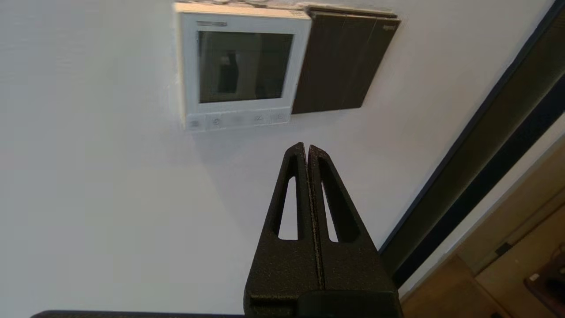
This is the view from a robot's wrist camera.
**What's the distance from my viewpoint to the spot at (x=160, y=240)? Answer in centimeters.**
30.8 centimeters.

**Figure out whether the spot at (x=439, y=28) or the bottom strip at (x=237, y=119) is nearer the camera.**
The bottom strip at (x=237, y=119).

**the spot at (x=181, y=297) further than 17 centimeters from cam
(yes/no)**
Yes.

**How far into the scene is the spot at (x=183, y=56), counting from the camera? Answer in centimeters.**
17.7 centimeters.

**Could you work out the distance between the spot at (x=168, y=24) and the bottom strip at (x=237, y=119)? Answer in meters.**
0.079 meters.

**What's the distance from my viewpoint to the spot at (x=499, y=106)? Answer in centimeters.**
41.2 centimeters.

